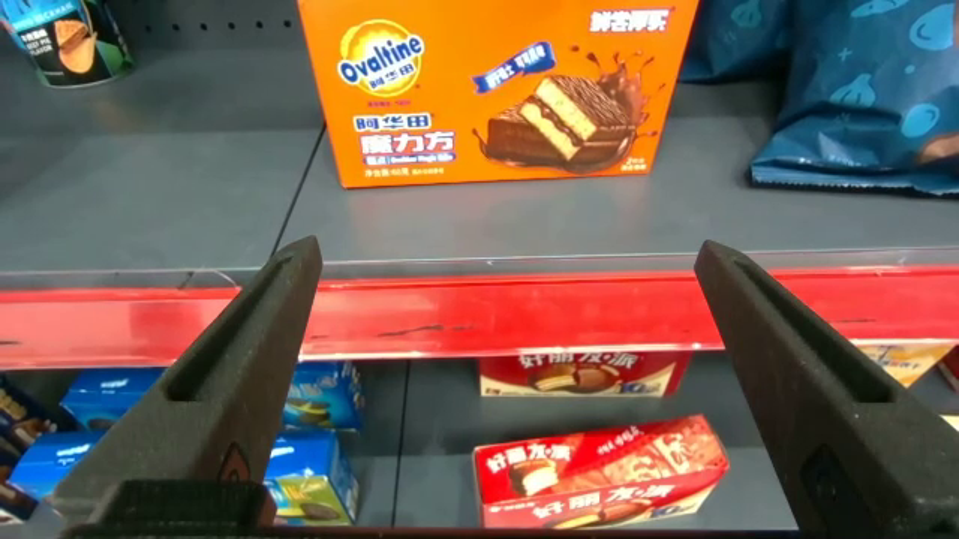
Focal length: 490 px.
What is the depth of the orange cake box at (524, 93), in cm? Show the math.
Real size ≈ 17.7 cm
Edges: (319, 93), (672, 93)
Apparent size = 672 − 319 = 353 px
Depth = focal length × real size ÷ apparent size = 490 × 17.7 ÷ 353 = 24.6 cm
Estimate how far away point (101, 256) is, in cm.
24.4
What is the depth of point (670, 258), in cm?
23.6
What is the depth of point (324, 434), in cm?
50.2
